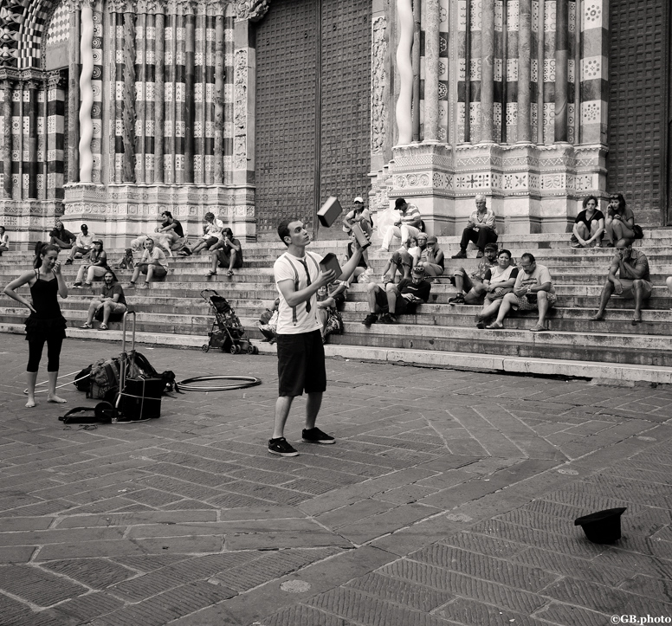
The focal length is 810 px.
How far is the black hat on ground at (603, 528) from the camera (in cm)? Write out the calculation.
Edges: (574, 522), (625, 511)
Actual size ≈ 25.7 cm
Size in pixels = √((625 - 574)² + (522 - 511)²) = 52 px
Distance = focal length × actual size / size in pixels = 810 × 25.7 / 52 = 400.3 cm
